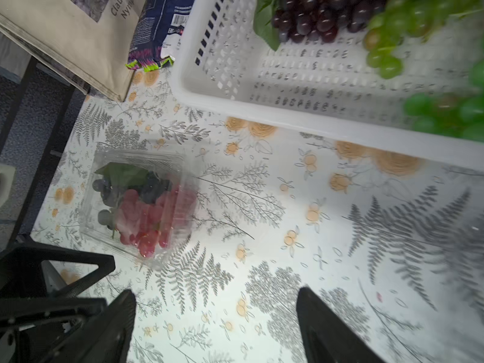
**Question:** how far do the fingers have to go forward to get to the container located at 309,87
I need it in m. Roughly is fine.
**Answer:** Something like 0.21 m.

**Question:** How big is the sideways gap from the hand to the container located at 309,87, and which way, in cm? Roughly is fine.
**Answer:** Close to 12 cm right.

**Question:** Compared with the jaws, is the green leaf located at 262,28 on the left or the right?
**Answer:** Right, that's it.

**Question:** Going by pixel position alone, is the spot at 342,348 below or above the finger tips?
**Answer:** The spot at 342,348 appears below the finger tips in the shot.

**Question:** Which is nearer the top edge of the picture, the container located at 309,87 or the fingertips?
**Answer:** The container located at 309,87 is nearer the top of the picture than the fingertips.

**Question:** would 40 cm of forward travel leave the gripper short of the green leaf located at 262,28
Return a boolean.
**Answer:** False

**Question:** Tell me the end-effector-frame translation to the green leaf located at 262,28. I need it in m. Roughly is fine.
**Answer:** Move 0.06 m right, 0.14 m up and 0.26 m forward.

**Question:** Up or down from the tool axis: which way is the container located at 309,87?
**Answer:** To aim directly at the container located at 309,87, the end effector must shift, in its own frame, up.

